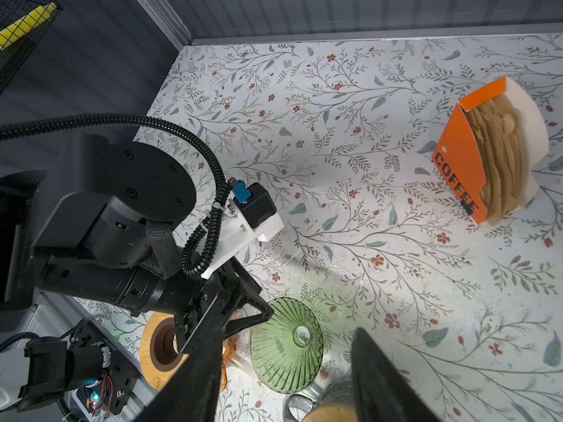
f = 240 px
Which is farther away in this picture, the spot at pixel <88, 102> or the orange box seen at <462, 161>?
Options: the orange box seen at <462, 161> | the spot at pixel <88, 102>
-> the spot at pixel <88, 102>
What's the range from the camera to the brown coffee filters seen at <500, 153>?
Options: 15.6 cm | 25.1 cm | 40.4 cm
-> 25.1 cm
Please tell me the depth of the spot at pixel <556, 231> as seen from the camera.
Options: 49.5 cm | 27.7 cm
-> 27.7 cm
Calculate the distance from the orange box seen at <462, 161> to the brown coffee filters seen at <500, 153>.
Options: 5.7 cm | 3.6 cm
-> 3.6 cm
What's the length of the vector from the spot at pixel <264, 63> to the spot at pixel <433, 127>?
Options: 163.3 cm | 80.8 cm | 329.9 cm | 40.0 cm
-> 40.0 cm
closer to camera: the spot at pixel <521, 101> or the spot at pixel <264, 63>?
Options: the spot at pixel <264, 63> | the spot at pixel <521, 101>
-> the spot at pixel <521, 101>
